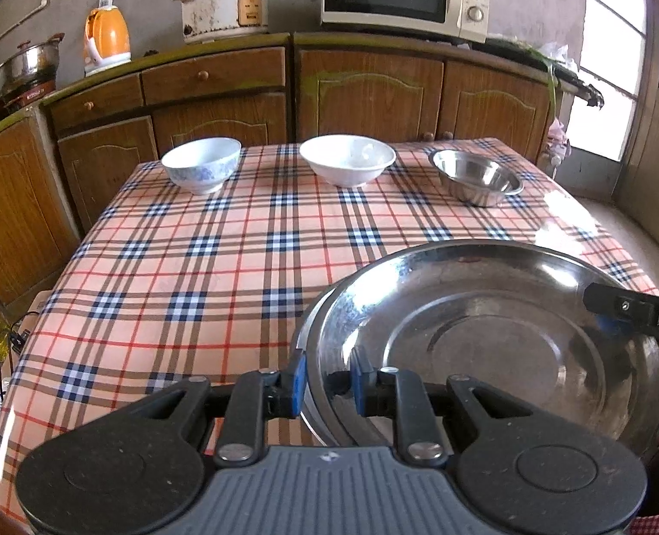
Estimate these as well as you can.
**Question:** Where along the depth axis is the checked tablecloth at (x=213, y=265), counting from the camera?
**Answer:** 0.354m

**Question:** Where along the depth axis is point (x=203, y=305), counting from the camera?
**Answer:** 0.308m

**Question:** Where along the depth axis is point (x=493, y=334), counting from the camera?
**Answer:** 0.182m

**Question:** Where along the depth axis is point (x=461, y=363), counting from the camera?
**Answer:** 0.172m

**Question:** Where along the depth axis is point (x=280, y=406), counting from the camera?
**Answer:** 0.098m

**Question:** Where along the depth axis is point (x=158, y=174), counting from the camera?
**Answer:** 0.550m

